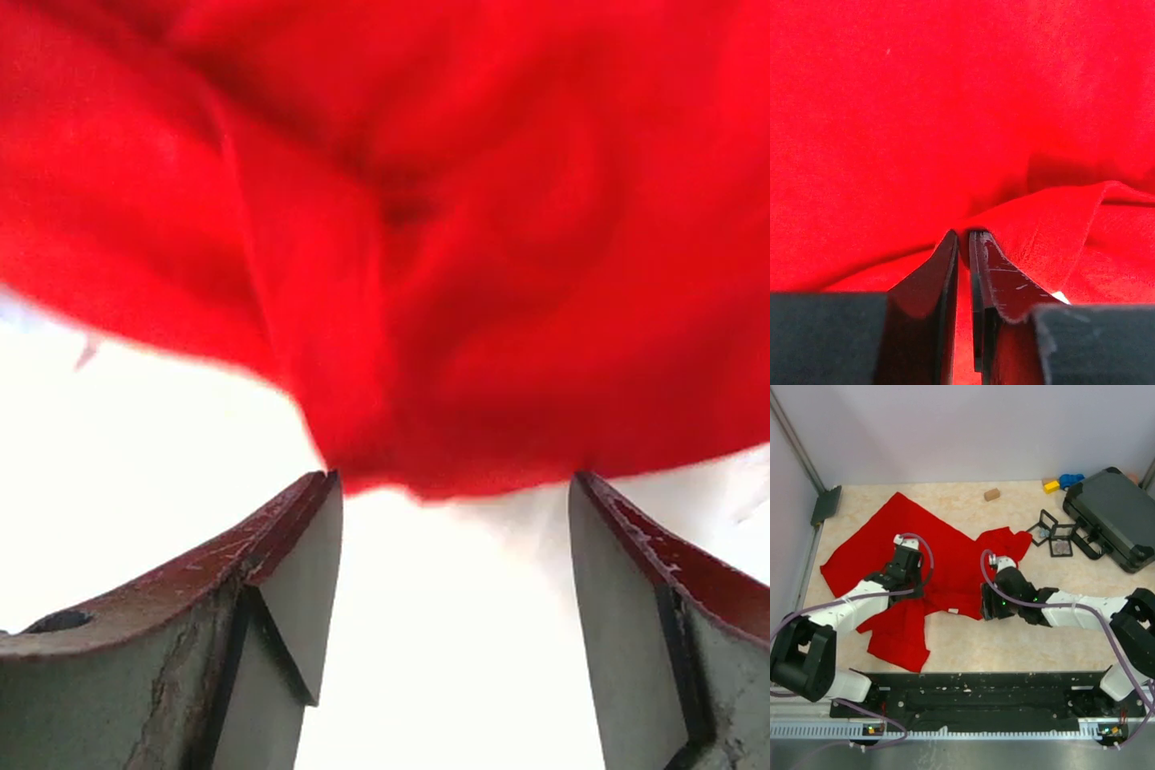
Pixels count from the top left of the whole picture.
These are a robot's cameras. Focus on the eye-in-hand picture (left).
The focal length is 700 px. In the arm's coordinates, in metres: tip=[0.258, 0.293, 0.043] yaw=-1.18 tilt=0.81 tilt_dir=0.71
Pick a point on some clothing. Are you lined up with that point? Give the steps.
Clothing: pixel (590, 242)
Spot straight below the gripper: (476, 466)
Gap right in the picture: about 0.025 m
Gap up in the picture: about 0.052 m
Picture right, in the arm's axes = (cos(yaw), sin(yaw)) = (cos(-1.18), sin(-1.18)) = (0.381, -0.925)
Picture up, in the arm's axes = (-sin(yaw), cos(yaw)) = (0.925, 0.381)
Move = gap right * picture right + gap up * picture up = 0.025 * (0.381, -0.925) + 0.052 * (0.925, 0.381) = (0.058, -0.003) m
Target = tip + move = (0.258, 0.293) + (0.058, -0.003) = (0.316, 0.290) m
Distance to move = sqrt(0.058^2 + (-0.003)^2) = 0.058 m
Lined up (within 0.02 m)? 0.058 >= 0.02, so no
